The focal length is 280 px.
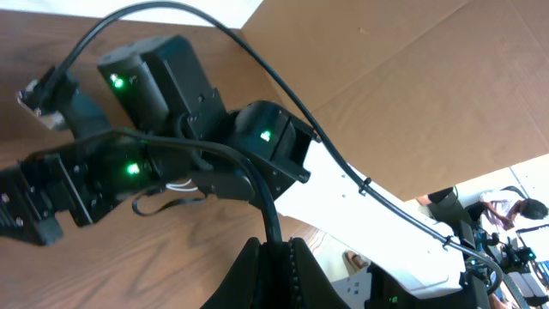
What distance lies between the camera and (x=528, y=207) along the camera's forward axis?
8.861 ft

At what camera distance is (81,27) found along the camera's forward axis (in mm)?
610

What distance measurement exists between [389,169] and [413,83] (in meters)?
0.265

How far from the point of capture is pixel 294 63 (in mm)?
942

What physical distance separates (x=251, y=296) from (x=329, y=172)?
0.585 ft

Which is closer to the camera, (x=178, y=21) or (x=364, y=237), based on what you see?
(x=364, y=237)

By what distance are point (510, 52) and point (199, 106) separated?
738 mm

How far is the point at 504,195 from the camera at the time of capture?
3.037 meters

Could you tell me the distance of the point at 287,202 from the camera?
0.220m

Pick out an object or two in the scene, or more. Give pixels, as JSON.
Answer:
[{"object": "thin black cable", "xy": [267, 202]}]

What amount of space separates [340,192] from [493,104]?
665 mm

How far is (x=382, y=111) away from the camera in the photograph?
82.7 cm

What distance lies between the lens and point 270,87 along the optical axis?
39.76 inches

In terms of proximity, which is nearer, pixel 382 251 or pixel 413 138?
pixel 382 251

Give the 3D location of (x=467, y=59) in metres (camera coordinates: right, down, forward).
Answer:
(0.465, -0.231, 0.670)

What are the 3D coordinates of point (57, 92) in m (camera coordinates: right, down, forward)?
(-0.188, -0.054, 0.237)

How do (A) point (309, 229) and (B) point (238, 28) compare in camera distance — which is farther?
(B) point (238, 28)

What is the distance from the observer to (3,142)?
439mm
